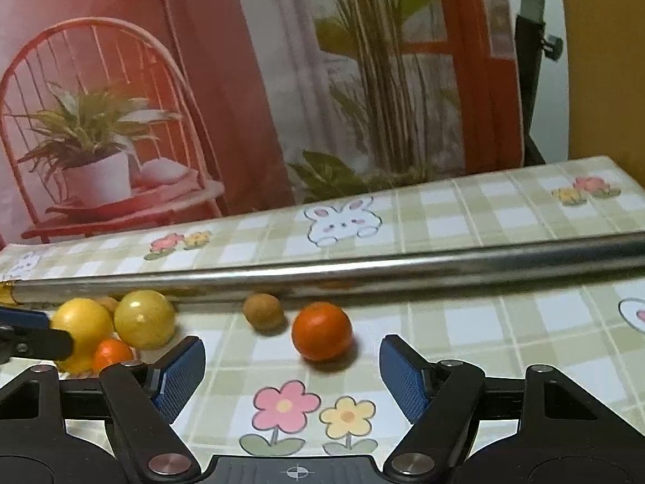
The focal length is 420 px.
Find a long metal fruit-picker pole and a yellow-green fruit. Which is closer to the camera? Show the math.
Long metal fruit-picker pole: pixel (555, 259), depth ≈ 26.6 cm
Yellow-green fruit: pixel (144, 314), depth ≈ 31.6 cm
Compare the depths: 26.6 < 31.6
Closer to the camera: long metal fruit-picker pole
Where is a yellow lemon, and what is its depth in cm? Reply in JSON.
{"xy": [85, 319], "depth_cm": 31.7}
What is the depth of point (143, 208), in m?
0.77
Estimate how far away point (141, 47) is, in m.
0.60
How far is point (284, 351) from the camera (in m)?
0.30
